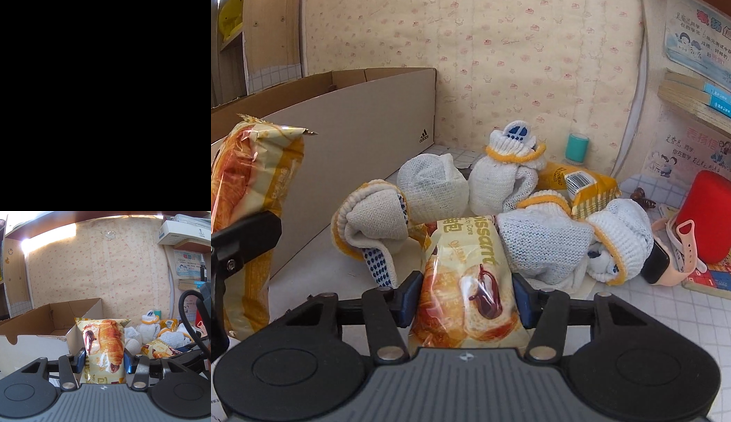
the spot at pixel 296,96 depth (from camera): 319 mm.
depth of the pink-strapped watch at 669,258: 161 mm.
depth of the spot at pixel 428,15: 278 mm.
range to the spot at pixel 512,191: 208 mm.
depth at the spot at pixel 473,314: 105 mm.
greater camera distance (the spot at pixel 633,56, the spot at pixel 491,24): The spot at pixel 491,24.
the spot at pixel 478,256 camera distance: 128 mm.
